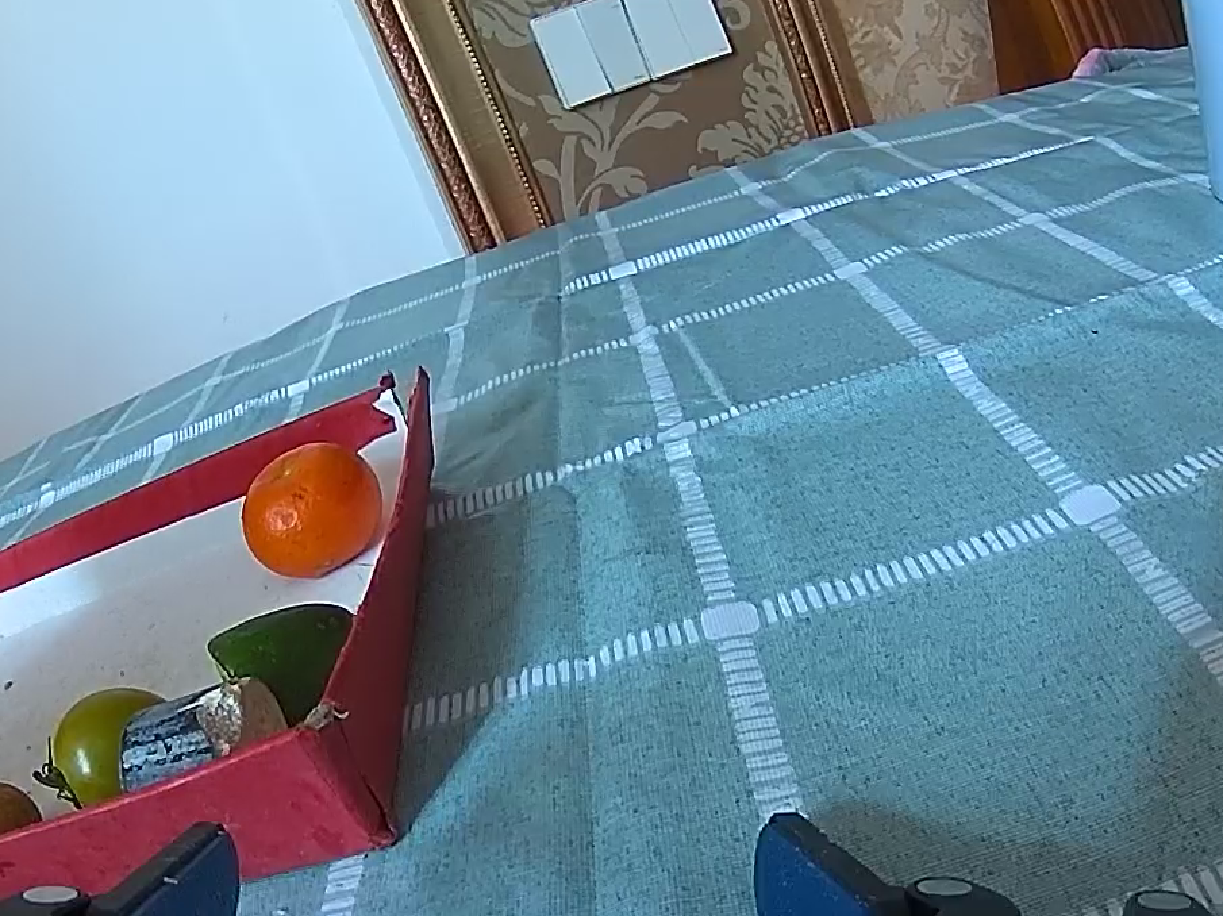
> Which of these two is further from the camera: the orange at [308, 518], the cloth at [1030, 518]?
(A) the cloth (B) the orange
B
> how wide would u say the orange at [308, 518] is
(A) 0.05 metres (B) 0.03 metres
A
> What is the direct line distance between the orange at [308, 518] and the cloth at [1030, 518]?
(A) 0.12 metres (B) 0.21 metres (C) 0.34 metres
B
